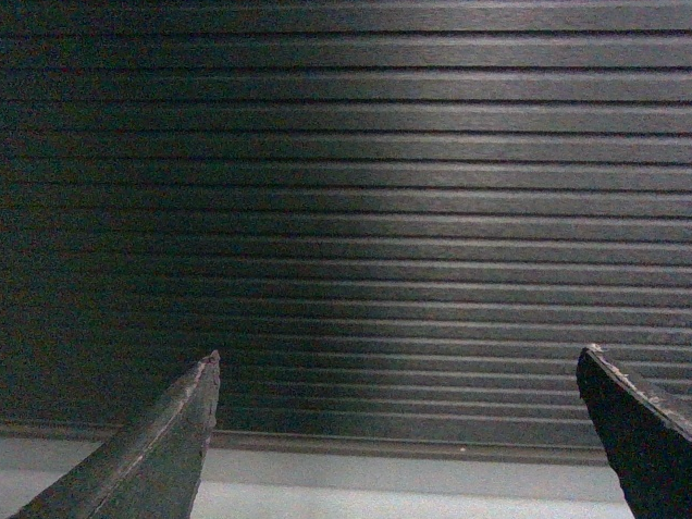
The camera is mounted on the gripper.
Query: For this image, determine the depth of the point at (102, 15).
Result: 32.2cm
Query: I'd like the distance from the camera to the point at (335, 308).
Result: 42.7cm
Query: Find the depth of the point at (96, 151).
Result: 36.4cm
Query: Report the depth value at the point at (58, 329).
Result: 45.2cm
Query: Is the point at (243, 74) more in the foreground than the point at (39, 291)? Reply YES or NO.
Result: YES
Query: i need the depth for the point at (516, 126)
Result: 32.9cm
